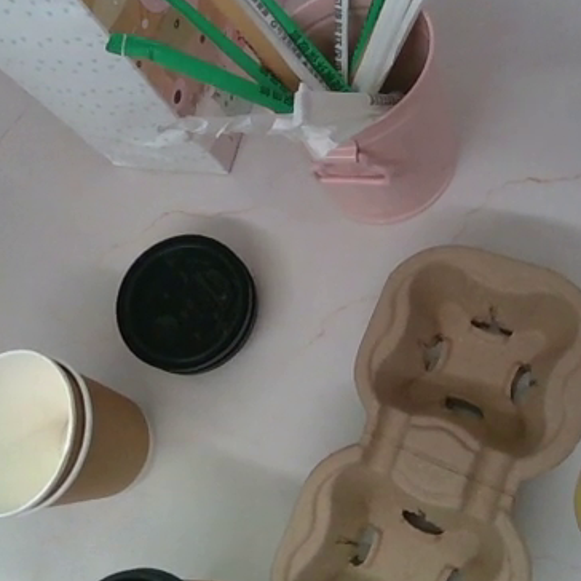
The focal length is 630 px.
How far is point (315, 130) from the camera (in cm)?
22.9
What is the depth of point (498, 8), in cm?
43.2
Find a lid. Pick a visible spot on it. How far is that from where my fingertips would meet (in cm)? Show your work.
Where the fingertips would meet: pixel (267, 475), depth: about 9.4 cm
Lid: pixel (185, 302), depth: about 41.9 cm
Ahead = object depth - fingertip depth = 41.9 - 9.4 = 32.5 cm
Right of the fingertips: about -5.0 cm
Down from the fingertips: about 0.1 cm
Distance = sqrt(ahead^2 + right^2 + down^2) = sqrt(32.5^2 + (-5.0)^2 + 0.1^2) = 32.9 cm
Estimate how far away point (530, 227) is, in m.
0.371
